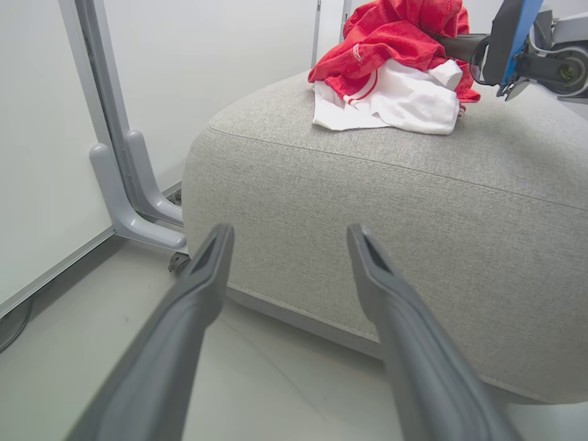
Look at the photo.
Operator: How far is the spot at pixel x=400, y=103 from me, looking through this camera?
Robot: 30.8 centimetres
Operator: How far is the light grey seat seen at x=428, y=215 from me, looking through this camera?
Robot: 27.7 centimetres
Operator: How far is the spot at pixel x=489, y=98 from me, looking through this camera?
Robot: 37.2 centimetres
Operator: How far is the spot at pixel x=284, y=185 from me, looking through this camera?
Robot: 32.4 centimetres
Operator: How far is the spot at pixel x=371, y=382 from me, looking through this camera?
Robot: 45.9 centimetres
